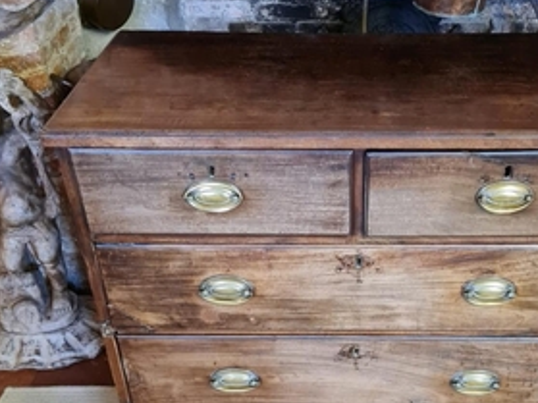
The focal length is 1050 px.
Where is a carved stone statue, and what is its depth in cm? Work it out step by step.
Pixel: (27, 241)
Edge pixels: (4, 72), (47, 365)
Size in the image = √((47 - 4)² + (365 - 72)²) = 296 px
Physical size ≈ 79.1 cm
Depth = focal length · physical size / size in the image = 1050 · 79.1 / 296 = 280.6 cm
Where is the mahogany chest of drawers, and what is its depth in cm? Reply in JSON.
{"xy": [355, 263], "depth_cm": 197.6}
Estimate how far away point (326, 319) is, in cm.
205.0
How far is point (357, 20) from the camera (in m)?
2.654
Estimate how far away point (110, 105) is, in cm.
191.1
